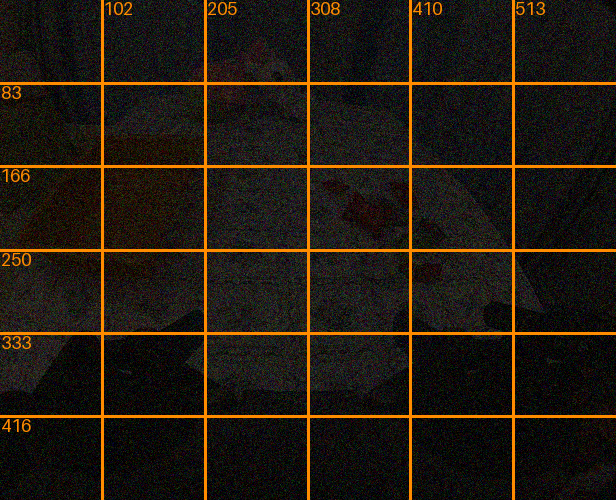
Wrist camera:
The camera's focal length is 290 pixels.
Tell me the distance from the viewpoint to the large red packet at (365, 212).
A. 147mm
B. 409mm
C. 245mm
B.
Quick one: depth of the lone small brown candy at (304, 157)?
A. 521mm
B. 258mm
A.
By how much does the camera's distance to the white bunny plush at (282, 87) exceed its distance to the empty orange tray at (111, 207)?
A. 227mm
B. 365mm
A.
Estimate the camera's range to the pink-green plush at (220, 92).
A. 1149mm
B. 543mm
B.
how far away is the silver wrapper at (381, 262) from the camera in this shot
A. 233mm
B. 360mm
B.
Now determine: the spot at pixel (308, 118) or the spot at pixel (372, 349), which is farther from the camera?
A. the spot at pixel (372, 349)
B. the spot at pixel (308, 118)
B.
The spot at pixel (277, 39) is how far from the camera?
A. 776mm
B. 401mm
A.
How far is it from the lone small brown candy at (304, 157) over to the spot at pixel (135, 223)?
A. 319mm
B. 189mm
A.
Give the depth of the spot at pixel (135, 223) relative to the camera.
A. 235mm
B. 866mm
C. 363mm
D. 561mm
C.
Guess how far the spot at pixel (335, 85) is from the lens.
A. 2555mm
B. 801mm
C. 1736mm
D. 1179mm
B.
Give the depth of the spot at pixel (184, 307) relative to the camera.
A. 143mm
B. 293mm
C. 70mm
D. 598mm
B.
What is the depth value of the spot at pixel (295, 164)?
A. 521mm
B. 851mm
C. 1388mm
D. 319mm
A.
